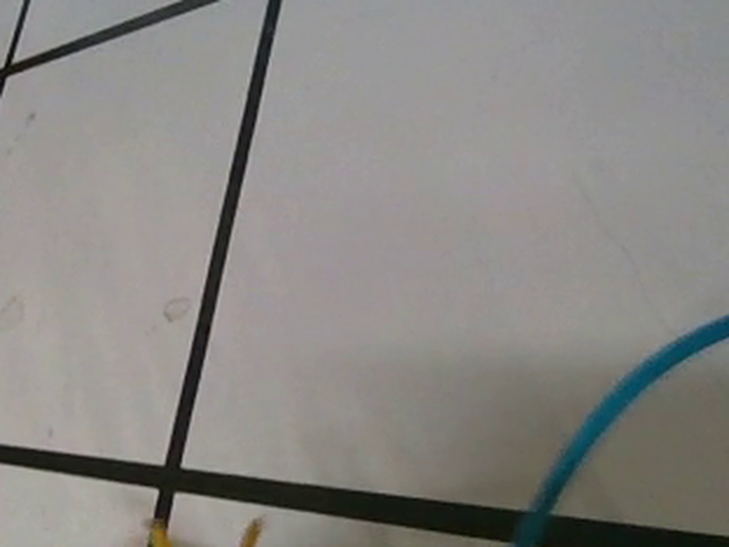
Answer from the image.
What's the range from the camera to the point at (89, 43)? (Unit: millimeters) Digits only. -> 218
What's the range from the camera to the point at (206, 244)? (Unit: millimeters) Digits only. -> 166
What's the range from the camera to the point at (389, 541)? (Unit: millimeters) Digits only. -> 124
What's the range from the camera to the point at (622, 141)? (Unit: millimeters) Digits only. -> 125
